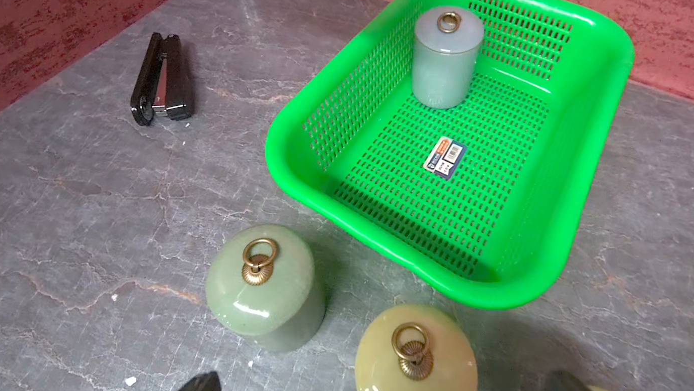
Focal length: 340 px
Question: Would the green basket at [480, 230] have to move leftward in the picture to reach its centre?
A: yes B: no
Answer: A

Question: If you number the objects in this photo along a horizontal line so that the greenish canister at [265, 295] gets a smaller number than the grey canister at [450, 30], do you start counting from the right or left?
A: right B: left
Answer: B

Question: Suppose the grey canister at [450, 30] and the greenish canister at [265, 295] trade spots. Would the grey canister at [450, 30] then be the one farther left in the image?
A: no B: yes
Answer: B

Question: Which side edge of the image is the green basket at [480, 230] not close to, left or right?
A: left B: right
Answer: A

